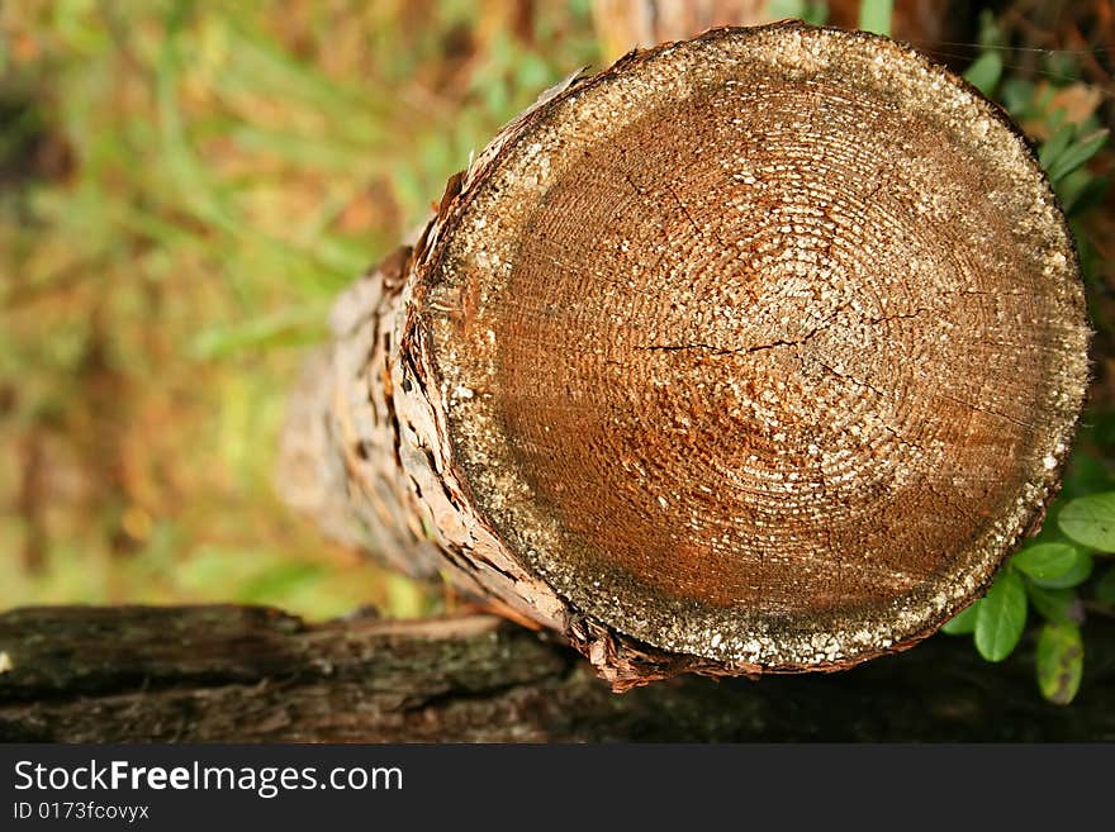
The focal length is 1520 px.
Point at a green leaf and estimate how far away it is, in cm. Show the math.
Pixel: (1001, 617)
Edges: (990, 660), (1013, 569)
Size in the image = √((1013 − 990)² + (660 − 569)²) = 94 px
Actual size ≈ 2.2 cm
Distance = focal length × actual size ÷ size in the image = 1520 × 2.2 ÷ 94 = 35.6 cm
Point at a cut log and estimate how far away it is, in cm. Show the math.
Pixel: (722, 360)
Edges: (304, 455), (1071, 258)
Size in the image = √((1071 − 304)² + (455 − 258)²) = 792 px
Actual size ≈ 16.2 cm
Distance = focal length × actual size ÷ size in the image = 1520 × 16.2 ÷ 792 = 31.1 cm
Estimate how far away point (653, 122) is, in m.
0.309
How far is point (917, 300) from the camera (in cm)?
31.4
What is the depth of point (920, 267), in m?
0.315
